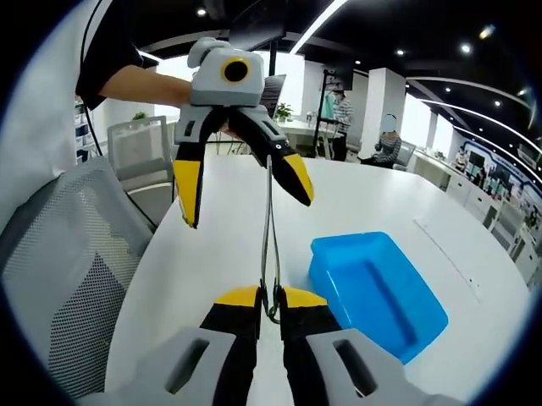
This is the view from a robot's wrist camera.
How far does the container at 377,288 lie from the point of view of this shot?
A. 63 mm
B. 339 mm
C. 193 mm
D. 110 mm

C

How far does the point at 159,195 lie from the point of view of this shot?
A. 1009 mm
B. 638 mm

A

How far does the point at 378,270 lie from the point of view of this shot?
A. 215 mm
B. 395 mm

A

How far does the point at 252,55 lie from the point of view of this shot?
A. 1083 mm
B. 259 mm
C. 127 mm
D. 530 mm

C

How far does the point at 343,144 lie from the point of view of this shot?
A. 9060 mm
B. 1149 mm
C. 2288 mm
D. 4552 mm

C

